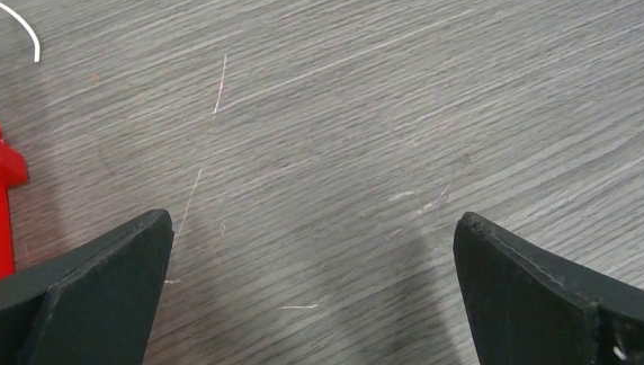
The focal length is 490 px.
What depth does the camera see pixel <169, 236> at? 0.152 metres.
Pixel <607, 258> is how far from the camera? 0.178 metres.
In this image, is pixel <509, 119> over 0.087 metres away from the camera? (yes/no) Yes.
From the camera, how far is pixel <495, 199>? 0.185 metres.
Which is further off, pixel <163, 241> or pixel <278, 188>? Pixel <278, 188>.
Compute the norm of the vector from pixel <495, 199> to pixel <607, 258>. 0.044 metres.
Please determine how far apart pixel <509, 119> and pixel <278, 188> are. 0.097 metres.
